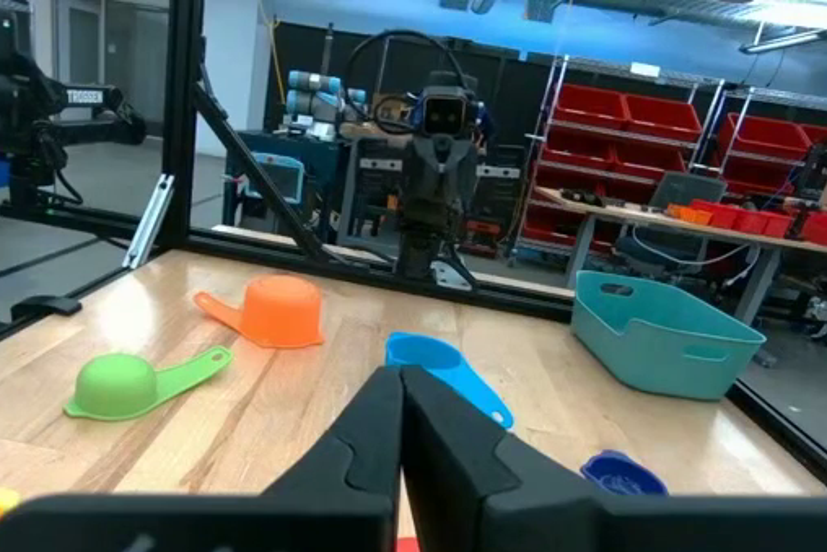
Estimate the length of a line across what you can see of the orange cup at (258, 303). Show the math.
Actual size ≈ 6.7 cm
Endpoints: (258, 279), (258, 344)
Size in the image = 344 − 279 = 65 px
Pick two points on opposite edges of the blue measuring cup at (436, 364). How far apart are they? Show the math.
Actual size ≈ 10.8 cm
Endpoints: (388, 338), (498, 398)
Size in the image = √((498 − 388)² + (398 − 338)²) = 125 px
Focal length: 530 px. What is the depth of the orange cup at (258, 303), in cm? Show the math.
Distance = focal length × actual size ÷ size in the image = 530 × 6.7 ÷ 65 = 54.6 cm
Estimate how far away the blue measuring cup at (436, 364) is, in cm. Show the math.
Distance = focal length × actual size ÷ size in the image = 530 × 10.8 ÷ 125 = 45.8 cm
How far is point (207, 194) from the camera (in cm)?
463.4
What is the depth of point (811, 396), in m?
2.690
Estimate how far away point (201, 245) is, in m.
0.764
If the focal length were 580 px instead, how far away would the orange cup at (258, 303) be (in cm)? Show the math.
Distance = focal length × actual size ÷ size in the image = 580 × 6.7 ÷ 65 = 59.8 cm
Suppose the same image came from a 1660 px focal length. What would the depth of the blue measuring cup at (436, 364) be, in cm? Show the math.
Distance = focal length × actual size ÷ size in the image = 1660 × 10.8 ÷ 125 = 143.4 cm
